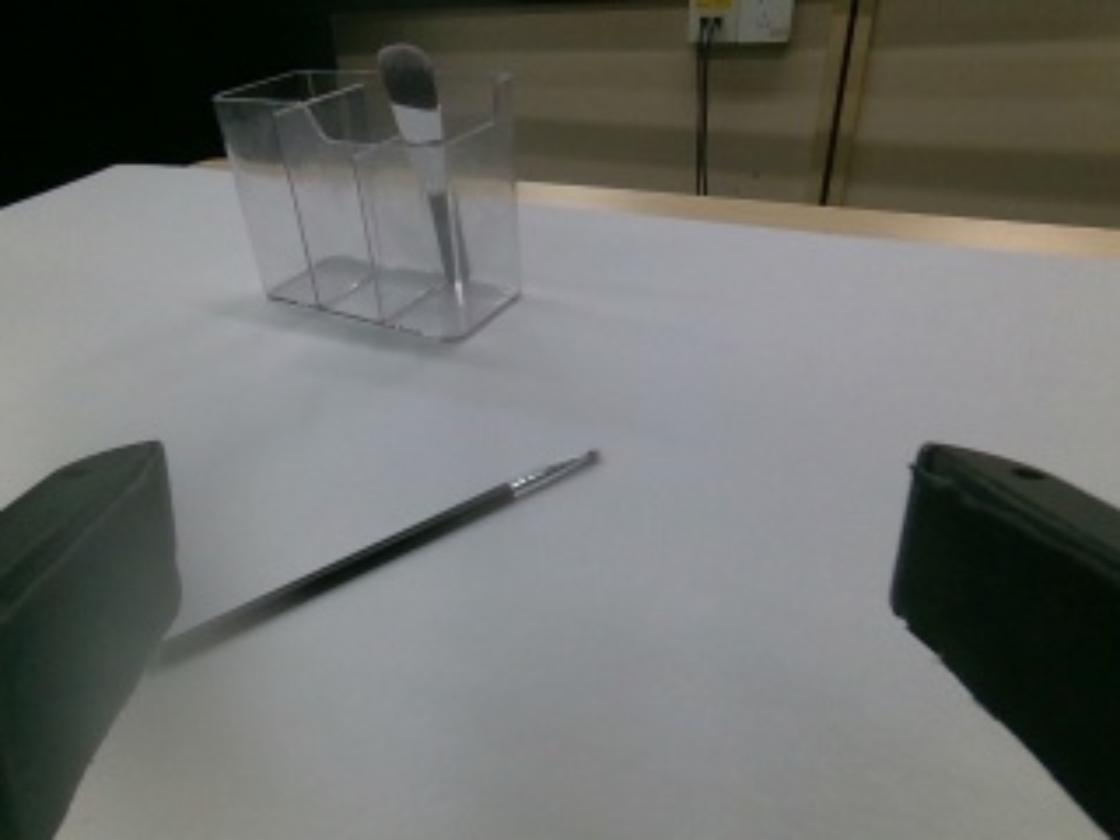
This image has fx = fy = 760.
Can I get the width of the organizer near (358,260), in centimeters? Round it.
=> 13 cm.
